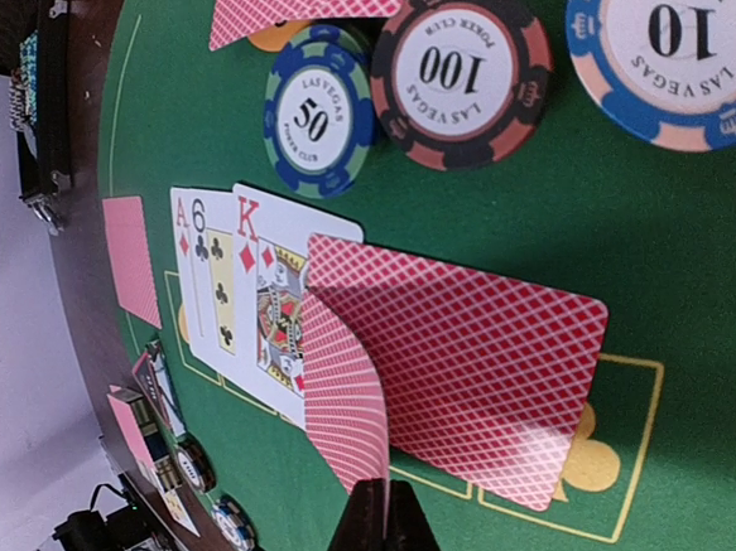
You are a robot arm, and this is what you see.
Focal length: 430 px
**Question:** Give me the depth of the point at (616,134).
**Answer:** Around 69 millimeters.

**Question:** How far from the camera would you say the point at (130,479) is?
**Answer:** 568 millimeters or so.

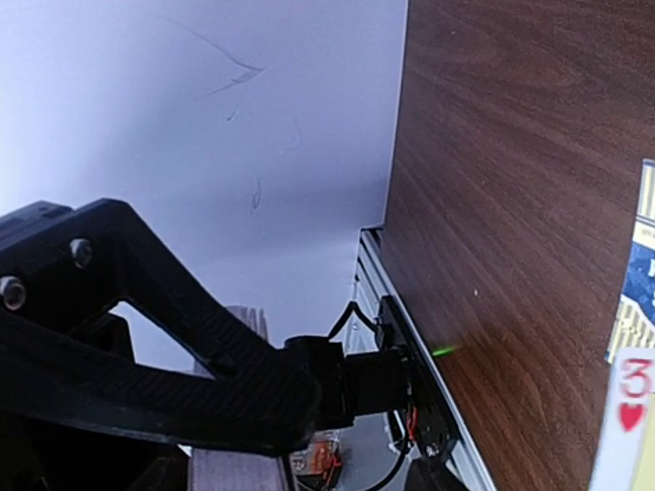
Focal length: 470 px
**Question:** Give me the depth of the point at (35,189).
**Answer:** Around 493 millimeters.

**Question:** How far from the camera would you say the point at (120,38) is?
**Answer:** 429 millimeters or so.

